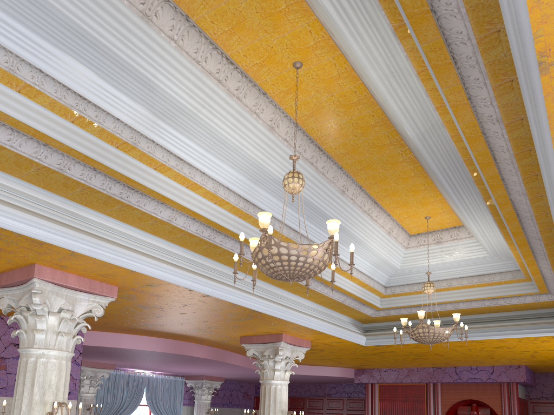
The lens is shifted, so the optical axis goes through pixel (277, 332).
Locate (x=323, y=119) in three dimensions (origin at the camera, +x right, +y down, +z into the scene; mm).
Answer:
(512, -2330, 5069)

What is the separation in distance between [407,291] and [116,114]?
20.7 feet

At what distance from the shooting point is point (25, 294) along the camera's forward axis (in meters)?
5.29

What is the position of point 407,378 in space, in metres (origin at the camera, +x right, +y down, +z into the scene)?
(3.99, 1.43, 14.21)

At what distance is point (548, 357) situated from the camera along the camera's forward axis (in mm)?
10922

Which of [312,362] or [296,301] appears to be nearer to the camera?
[296,301]

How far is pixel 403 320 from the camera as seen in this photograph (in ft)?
24.2

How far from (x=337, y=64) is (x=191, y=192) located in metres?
1.92

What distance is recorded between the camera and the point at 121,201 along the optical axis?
4.66 metres

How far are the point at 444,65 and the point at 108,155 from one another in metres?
2.89

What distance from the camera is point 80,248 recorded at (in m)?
4.54

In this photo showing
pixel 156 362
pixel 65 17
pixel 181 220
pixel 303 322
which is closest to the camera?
pixel 65 17

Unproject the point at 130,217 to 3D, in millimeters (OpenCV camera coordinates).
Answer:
(-1596, -1250, 5054)

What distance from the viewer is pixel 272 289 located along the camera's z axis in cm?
764

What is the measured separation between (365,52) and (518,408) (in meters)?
11.7

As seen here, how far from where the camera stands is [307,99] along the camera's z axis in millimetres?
4765

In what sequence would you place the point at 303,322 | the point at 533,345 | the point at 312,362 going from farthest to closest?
the point at 312,362, the point at 533,345, the point at 303,322

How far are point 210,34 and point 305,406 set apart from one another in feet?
51.8

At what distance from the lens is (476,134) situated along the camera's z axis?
11.6 ft

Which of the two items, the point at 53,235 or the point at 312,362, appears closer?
the point at 53,235

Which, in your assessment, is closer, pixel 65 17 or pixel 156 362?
pixel 65 17

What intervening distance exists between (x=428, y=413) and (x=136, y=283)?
10.9 metres

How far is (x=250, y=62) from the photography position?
169 inches
